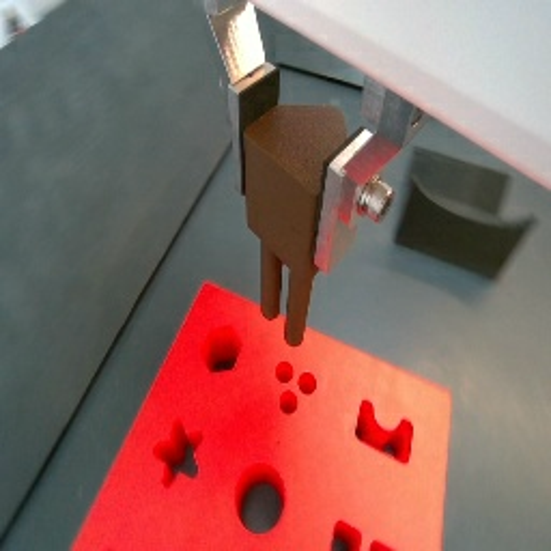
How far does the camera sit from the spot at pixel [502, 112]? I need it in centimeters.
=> 6.0cm
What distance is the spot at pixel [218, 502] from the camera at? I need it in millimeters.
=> 237mm
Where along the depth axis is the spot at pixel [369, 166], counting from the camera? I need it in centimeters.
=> 10.4cm
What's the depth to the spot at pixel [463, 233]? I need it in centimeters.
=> 36.4cm
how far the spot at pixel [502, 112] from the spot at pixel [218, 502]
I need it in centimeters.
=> 24.0cm
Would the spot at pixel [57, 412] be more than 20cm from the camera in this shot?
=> Yes
